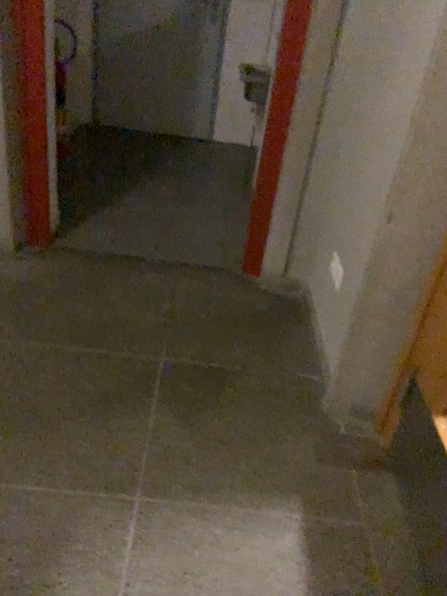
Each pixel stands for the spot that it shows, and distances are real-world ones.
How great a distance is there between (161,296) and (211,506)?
119cm

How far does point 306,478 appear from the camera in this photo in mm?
1854

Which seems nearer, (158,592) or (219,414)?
(158,592)

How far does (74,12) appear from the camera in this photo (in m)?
4.09

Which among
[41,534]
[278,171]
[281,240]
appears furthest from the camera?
[281,240]

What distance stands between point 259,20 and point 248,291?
2.59 meters

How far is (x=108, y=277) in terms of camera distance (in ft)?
9.09

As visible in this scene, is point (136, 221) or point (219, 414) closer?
point (219, 414)

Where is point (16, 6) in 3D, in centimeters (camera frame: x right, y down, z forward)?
(-82, -116, 236)

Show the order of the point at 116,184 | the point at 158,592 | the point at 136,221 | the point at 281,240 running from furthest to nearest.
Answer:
the point at 116,184 → the point at 136,221 → the point at 281,240 → the point at 158,592

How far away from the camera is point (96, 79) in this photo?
4.70 metres

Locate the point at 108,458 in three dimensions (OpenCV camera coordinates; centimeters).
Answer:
(-36, 50, 180)

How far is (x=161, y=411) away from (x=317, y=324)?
825 mm

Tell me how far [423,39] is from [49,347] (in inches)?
63.7

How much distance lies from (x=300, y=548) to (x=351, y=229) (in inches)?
47.1

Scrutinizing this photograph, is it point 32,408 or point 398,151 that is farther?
point 32,408

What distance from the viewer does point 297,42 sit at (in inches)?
95.7

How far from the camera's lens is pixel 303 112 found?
2.49 metres

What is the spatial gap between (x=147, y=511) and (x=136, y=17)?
3.94 metres

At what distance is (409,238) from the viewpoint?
1734 millimetres

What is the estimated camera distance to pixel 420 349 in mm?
1821

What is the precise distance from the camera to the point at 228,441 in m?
1.94

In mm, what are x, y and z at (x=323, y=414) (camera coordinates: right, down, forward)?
(358, 417, 2121)
